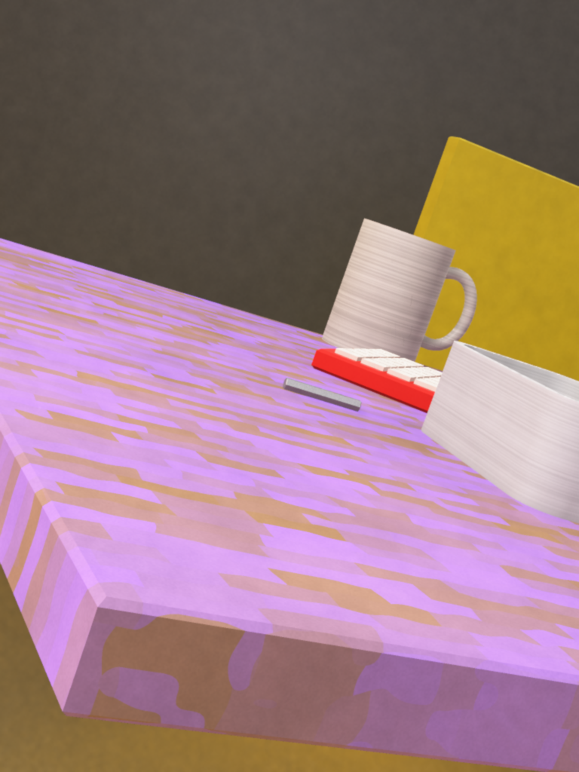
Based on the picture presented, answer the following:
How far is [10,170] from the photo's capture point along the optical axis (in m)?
4.28

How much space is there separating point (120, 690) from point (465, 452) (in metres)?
0.37

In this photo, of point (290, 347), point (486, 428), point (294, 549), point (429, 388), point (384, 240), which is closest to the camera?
point (294, 549)

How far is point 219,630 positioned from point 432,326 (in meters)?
2.55

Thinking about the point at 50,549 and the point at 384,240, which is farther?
the point at 384,240

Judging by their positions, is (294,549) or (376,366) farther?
(376,366)

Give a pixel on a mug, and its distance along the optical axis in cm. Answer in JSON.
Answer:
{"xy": [395, 294], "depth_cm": 94.2}

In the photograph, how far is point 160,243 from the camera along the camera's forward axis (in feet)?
14.11

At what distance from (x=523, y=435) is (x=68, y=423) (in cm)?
24.8

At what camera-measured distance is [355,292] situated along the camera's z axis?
954mm

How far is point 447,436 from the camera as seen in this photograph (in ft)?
2.10

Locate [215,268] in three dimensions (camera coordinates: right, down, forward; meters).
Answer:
(-0.268, -0.430, 4.309)

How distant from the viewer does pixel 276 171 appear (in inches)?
167.49

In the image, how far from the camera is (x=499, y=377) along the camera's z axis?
605 mm

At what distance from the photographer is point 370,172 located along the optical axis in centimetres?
424.6

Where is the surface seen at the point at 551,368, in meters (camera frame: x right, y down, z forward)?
(0.657, -0.044, 2.964)

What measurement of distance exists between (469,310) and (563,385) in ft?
0.99

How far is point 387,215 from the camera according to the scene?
426.7 cm
